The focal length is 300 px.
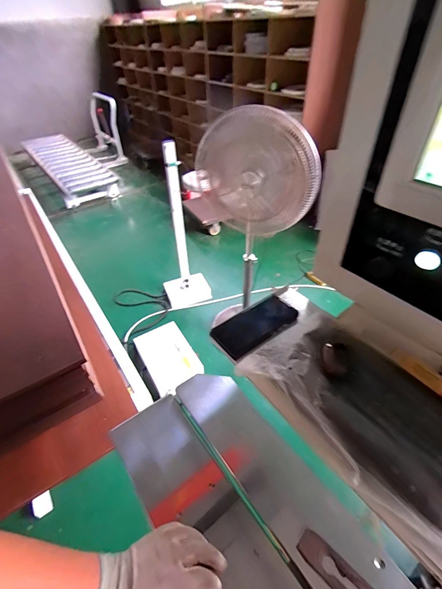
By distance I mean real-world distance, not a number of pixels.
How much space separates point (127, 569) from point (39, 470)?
687mm

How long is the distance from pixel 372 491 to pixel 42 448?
3.191 ft

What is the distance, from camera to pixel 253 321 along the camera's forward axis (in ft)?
1.872

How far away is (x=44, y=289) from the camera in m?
1.312

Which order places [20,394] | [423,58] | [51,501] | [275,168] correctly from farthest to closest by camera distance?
1. [51,501]
2. [275,168]
3. [20,394]
4. [423,58]

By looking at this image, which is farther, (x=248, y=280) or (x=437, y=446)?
(x=248, y=280)

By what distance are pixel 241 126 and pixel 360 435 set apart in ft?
3.491

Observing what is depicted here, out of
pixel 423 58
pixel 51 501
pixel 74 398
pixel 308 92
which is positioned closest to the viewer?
pixel 423 58

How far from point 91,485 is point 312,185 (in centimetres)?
160.3

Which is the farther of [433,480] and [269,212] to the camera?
[269,212]

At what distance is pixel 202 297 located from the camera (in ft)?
7.139

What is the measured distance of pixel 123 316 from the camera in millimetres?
2379

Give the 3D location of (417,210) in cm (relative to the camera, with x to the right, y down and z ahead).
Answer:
(26.7, -11.3, 40.7)

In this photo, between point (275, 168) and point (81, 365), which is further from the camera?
point (275, 168)

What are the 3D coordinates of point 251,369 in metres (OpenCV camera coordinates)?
(0.048, 0.117, 0.463)

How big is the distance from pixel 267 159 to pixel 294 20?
1.766m

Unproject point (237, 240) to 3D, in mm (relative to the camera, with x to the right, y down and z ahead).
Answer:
(137, -438, 2427)

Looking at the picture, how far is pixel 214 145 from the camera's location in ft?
3.842

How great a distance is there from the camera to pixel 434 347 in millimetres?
492

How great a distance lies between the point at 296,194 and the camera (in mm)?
1200

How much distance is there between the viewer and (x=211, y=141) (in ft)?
3.797

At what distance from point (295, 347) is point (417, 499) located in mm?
228

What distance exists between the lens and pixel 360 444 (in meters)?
0.382
